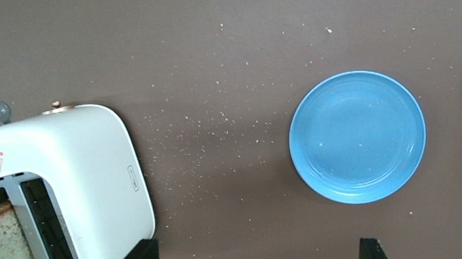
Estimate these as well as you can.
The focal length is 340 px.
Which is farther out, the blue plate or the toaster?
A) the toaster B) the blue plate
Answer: B
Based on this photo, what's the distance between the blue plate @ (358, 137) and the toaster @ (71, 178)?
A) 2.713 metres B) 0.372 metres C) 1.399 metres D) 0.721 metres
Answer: B
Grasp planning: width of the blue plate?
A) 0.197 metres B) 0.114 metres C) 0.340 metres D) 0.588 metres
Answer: A
